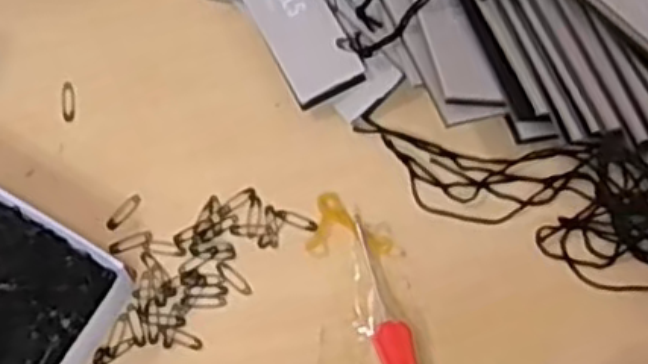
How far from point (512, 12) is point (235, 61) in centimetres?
12.3

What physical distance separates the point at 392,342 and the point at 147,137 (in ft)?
0.465

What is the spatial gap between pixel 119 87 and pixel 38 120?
0.039m

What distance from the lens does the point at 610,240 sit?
383 mm

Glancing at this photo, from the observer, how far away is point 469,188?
393 mm

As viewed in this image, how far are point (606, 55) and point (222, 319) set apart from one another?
0.200m

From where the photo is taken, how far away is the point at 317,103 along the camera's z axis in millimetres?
402

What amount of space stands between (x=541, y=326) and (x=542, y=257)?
0.097 feet

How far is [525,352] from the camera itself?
0.368 meters

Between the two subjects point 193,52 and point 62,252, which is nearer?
point 62,252

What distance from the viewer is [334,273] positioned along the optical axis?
37.8 centimetres

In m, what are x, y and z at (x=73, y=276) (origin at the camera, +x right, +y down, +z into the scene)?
(-0.104, 0.039, 0.363)

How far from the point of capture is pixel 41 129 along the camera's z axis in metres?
0.400

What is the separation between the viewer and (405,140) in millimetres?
400

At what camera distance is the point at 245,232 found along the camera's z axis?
384mm

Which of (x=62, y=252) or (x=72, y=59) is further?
(x=72, y=59)

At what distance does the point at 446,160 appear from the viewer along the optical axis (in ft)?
1.303

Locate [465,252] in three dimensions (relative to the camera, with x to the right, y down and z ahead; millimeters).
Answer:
(59, 30, 380)

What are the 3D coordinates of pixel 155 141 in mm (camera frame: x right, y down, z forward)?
(-76, -18, 399)

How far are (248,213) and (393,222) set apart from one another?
0.206ft
